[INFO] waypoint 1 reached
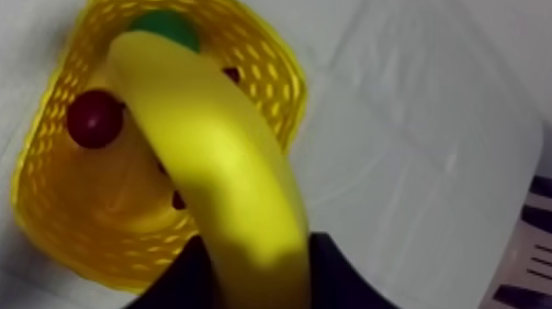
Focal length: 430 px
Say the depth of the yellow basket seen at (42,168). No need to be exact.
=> Approximately 292 mm.
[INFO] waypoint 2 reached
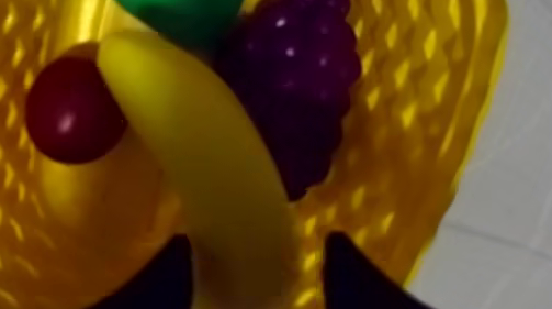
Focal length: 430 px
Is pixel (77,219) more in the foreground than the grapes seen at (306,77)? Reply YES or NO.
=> NO
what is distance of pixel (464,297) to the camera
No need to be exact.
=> Approximately 315 mm.
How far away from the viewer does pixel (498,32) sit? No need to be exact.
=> Around 122 mm.
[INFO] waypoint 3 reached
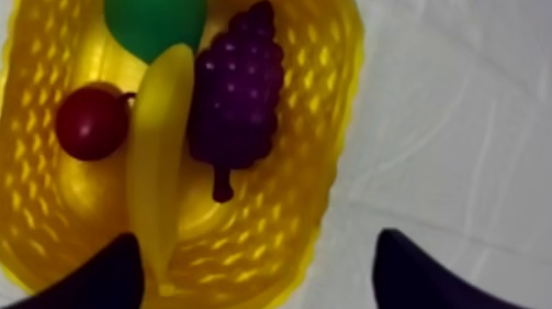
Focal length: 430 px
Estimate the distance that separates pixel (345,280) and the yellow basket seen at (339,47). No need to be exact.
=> That's roughly 215 mm.
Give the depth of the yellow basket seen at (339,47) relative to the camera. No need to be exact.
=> I'd say 236 mm.
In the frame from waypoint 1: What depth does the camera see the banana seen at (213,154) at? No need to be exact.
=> It's 96 mm away.
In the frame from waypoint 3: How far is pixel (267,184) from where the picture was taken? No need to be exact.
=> Around 284 mm.
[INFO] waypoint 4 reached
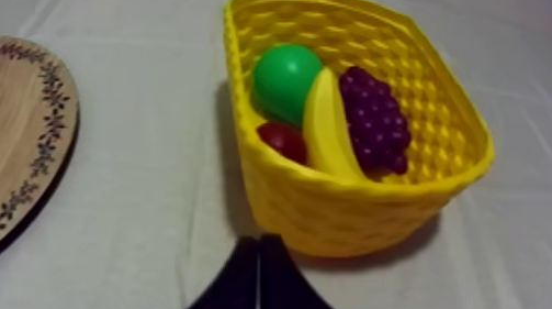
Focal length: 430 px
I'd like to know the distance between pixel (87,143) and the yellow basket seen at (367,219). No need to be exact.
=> About 232 mm apart.
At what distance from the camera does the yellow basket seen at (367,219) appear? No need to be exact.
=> It's 241 mm away.
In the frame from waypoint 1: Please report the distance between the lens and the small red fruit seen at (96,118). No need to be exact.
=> Approximately 308 mm.
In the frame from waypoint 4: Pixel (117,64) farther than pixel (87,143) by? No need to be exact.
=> 70 mm, approximately.
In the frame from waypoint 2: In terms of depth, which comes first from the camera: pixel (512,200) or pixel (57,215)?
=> I'd say pixel (57,215).
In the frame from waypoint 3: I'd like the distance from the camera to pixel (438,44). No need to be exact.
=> Its depth is about 348 mm.
